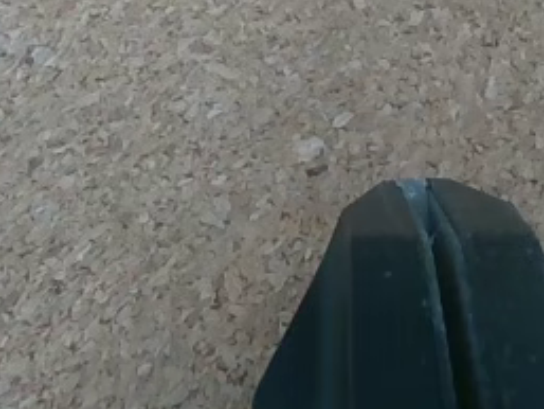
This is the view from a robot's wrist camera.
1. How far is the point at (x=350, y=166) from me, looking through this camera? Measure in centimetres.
11.1
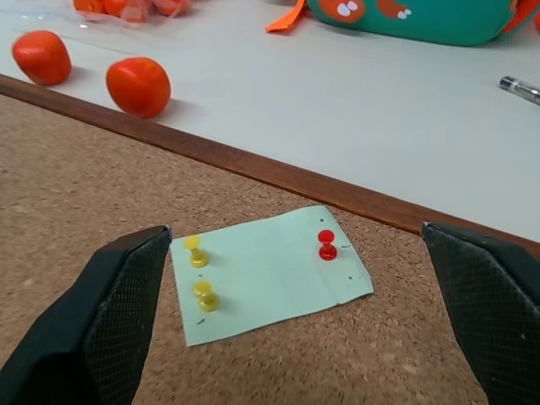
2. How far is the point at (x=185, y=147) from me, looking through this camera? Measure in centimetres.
20.8
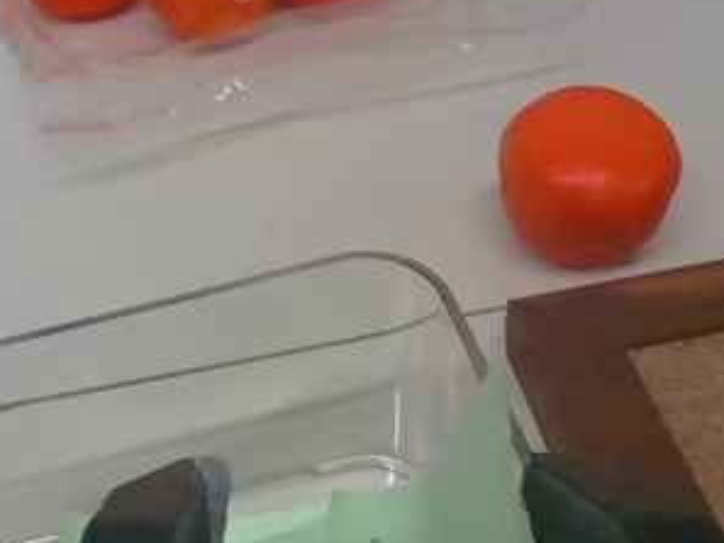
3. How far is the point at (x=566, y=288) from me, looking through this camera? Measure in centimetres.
22.9
